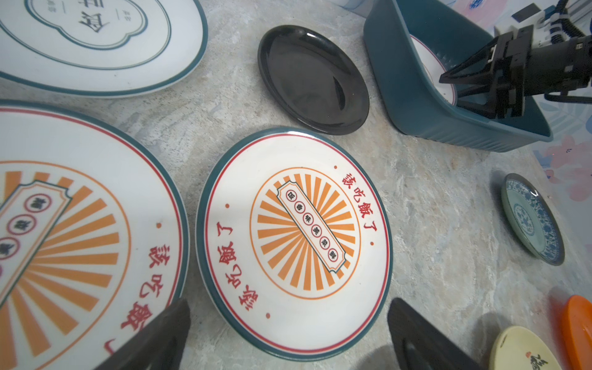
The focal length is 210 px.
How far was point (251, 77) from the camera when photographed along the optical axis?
0.752 ft

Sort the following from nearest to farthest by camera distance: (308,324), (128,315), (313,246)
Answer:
(128,315)
(308,324)
(313,246)

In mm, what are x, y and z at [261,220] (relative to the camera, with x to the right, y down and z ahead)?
(-26, 25, 176)

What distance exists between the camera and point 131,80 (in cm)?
16.8

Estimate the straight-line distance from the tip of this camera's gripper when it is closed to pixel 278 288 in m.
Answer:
0.074

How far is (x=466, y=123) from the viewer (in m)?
0.266

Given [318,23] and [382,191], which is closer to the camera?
[382,191]

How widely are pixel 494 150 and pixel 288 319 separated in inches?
18.38

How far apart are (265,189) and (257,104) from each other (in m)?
0.092

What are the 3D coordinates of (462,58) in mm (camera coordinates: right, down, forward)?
(356, -255, 432)

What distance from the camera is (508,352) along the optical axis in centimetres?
24.3

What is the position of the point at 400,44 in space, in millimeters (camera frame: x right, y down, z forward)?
(141, -176, 270)

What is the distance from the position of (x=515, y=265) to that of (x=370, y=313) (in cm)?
30.5

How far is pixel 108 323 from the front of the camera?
116mm

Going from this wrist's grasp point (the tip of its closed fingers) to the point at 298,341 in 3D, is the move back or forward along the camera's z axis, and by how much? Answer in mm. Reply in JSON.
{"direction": "forward", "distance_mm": 54}

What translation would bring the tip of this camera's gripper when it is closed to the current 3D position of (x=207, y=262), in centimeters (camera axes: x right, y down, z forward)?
(-5.7, -0.4, 4.3)

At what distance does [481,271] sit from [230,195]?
0.334 m

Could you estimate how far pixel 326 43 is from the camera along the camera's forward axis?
27.6 centimetres

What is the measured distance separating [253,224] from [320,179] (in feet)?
0.275

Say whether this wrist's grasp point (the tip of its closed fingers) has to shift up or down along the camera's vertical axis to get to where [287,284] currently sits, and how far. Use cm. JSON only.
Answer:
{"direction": "down", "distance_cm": 2.2}

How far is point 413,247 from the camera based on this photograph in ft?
0.790

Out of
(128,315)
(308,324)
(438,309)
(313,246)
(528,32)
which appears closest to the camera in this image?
(128,315)

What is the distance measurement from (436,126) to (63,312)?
381 millimetres

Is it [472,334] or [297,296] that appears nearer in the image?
[297,296]

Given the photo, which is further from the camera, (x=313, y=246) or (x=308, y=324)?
(x=313, y=246)

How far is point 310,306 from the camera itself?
0.559 feet

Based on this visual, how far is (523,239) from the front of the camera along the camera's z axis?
0.318 metres
